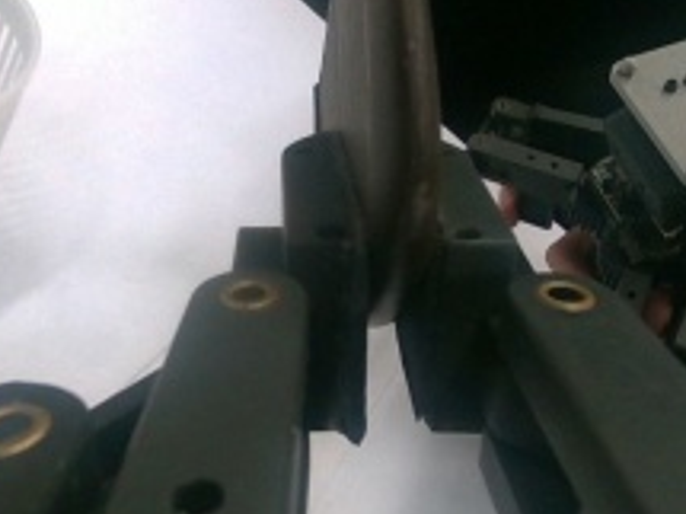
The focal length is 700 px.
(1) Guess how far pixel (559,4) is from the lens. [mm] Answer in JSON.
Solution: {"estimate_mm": 1053}
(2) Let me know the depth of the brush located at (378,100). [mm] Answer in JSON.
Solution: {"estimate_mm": 87}
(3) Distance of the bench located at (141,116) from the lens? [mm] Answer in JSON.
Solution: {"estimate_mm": 382}
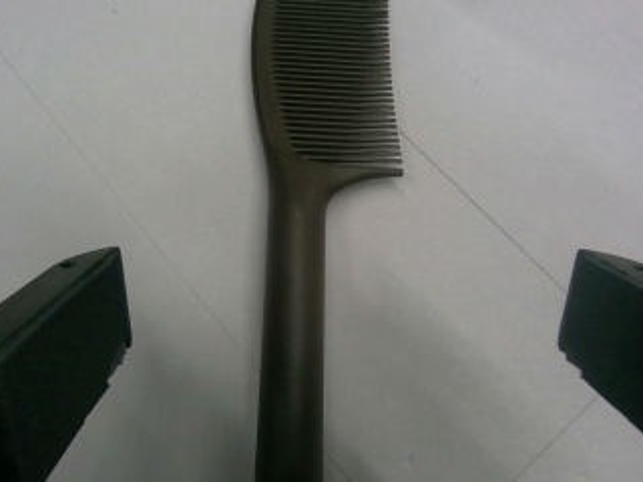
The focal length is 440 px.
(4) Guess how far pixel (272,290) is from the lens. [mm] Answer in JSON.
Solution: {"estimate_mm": 136}
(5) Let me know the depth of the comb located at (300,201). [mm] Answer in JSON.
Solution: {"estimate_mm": 141}
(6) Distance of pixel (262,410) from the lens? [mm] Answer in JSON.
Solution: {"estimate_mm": 129}
